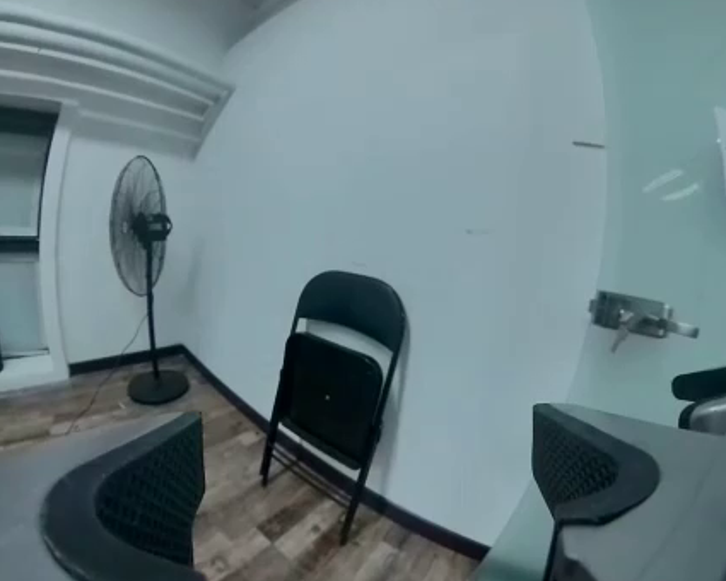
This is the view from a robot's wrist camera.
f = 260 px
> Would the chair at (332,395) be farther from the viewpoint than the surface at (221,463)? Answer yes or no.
No.
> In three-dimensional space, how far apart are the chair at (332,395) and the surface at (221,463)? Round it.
The direct distance between the chair at (332,395) and the surface at (221,463) works out to 29 in.
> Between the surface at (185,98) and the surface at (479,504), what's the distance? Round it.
The real-world distance between the surface at (185,98) and the surface at (479,504) is approximately 110 in.
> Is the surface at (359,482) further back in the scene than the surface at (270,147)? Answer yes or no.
No.
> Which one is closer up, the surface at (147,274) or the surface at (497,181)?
Weighing the surface at (147,274) against the surface at (497,181) for camera distance, the nearer is the surface at (497,181).
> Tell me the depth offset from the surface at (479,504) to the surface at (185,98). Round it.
Seen from the camera, the surface at (185,98) lies further off than the surface at (479,504) by about 29 in.
